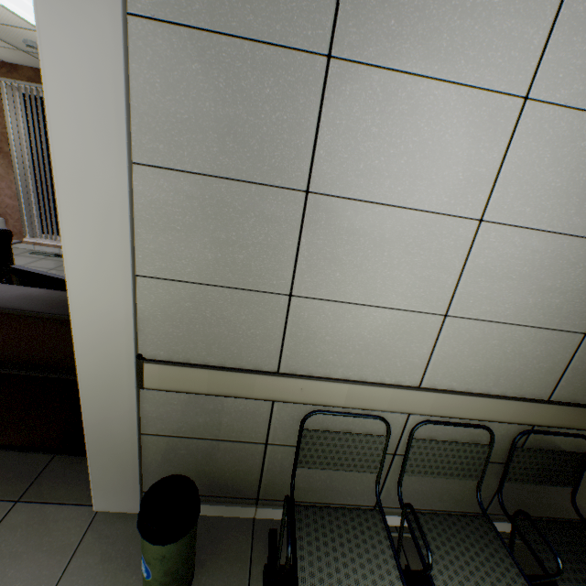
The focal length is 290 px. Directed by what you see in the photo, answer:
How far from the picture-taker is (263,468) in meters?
1.85

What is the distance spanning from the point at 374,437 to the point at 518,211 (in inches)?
54.9

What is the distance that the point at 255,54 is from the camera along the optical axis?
1.09 meters

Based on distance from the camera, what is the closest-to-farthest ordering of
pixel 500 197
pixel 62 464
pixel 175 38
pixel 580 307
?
pixel 175 38 → pixel 500 197 → pixel 580 307 → pixel 62 464

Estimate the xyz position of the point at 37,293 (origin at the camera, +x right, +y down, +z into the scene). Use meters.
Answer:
(-1.68, 0.00, 1.92)

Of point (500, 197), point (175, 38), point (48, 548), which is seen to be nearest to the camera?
point (175, 38)

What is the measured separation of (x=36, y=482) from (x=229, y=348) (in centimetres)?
177

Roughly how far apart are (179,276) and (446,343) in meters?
1.42

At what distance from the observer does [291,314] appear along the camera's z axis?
1478mm

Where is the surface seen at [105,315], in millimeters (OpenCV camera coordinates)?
(-896, 107, 1402)

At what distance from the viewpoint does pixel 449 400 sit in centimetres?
166

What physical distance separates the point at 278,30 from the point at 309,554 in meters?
2.27

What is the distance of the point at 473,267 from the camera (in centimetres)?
143

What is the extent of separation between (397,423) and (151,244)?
168 cm

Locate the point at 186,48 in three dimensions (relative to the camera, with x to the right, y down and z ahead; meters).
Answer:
(-0.39, -0.90, 1.08)

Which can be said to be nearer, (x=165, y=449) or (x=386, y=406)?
(x=386, y=406)

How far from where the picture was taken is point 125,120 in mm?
1122

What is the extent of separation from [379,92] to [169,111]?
82 centimetres

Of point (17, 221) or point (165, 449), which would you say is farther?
point (17, 221)

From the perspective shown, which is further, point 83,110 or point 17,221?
point 17,221

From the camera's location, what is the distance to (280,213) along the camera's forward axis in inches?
51.2

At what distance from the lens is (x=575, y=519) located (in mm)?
2178

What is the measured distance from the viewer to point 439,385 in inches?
66.1
